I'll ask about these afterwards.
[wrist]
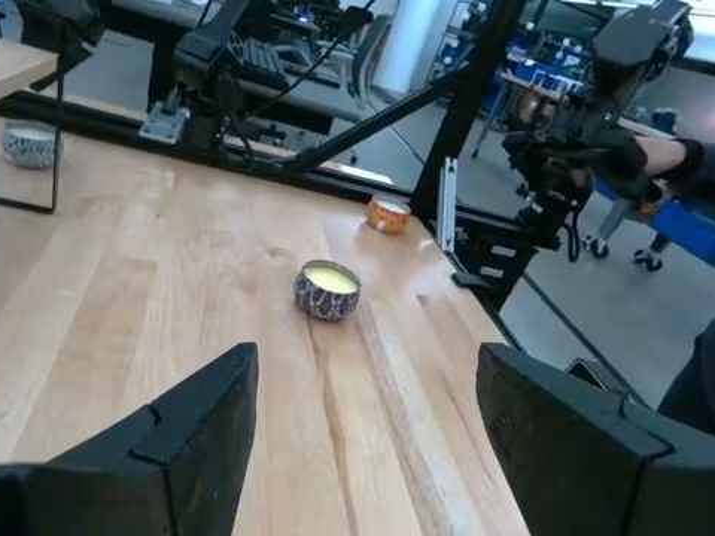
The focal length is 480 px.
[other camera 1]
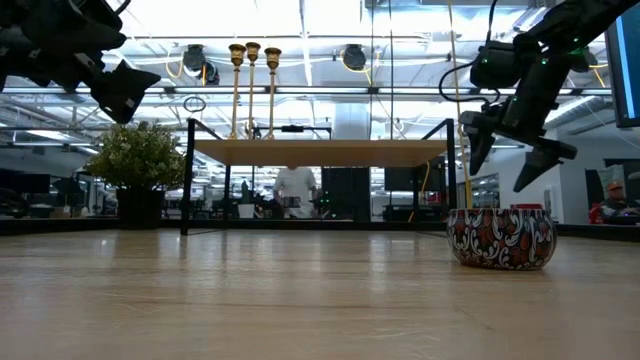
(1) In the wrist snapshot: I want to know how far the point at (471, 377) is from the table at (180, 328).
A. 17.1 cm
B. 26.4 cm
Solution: B
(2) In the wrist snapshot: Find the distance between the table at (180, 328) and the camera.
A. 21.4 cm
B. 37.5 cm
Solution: B
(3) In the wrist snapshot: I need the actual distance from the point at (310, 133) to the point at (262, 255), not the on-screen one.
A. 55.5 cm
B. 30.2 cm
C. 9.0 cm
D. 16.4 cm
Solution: A
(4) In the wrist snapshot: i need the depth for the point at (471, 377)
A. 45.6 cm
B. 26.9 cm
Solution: A
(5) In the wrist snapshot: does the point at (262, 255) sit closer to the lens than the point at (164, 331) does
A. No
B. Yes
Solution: A
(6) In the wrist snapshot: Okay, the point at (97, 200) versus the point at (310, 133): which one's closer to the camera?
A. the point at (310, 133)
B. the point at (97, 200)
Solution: B
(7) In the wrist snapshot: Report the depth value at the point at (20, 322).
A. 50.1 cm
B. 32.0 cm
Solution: B
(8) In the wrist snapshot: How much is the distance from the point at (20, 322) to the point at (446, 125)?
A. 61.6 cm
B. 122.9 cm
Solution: A
